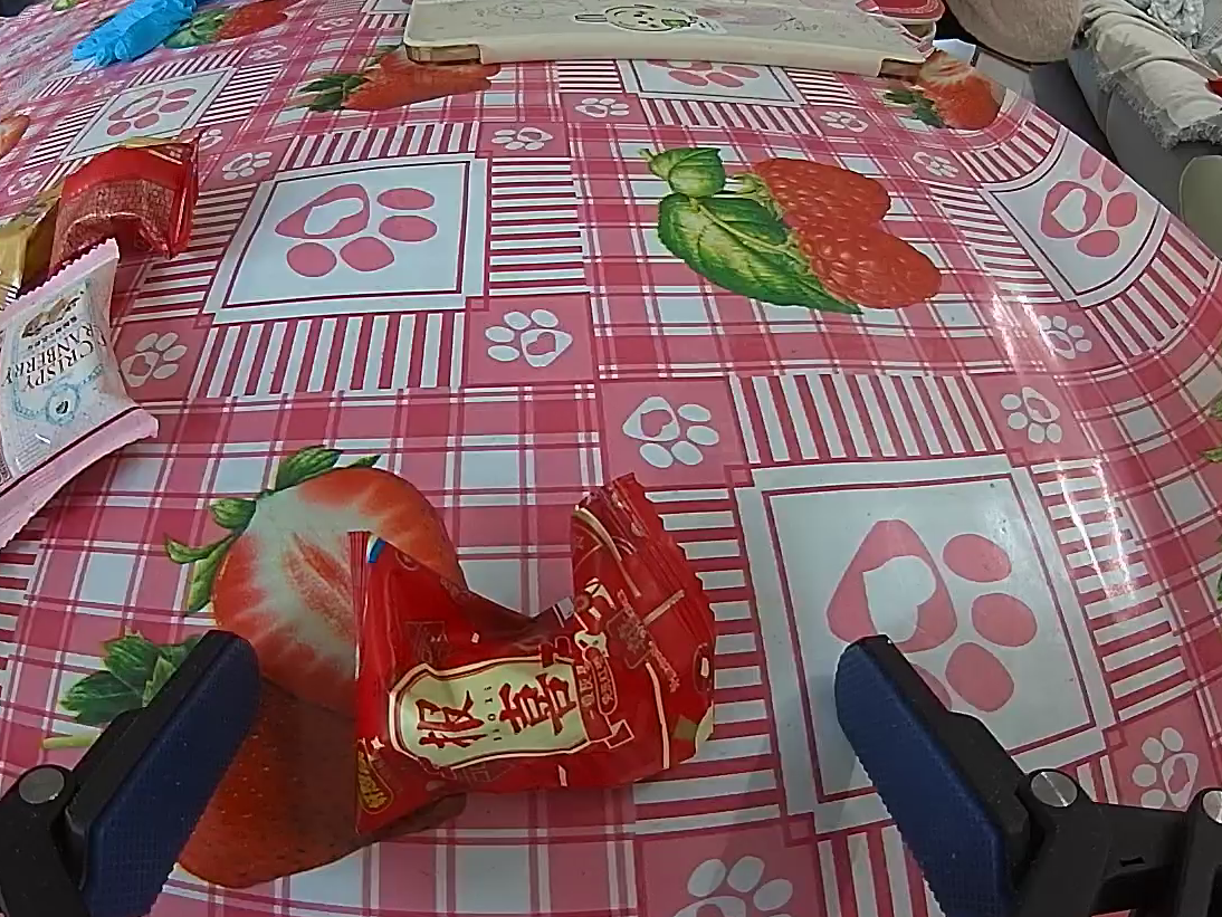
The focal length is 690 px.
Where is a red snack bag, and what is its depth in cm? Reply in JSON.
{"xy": [590, 694], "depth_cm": 8.9}
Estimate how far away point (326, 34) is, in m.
0.291
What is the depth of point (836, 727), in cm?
10.5
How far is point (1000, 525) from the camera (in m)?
0.126
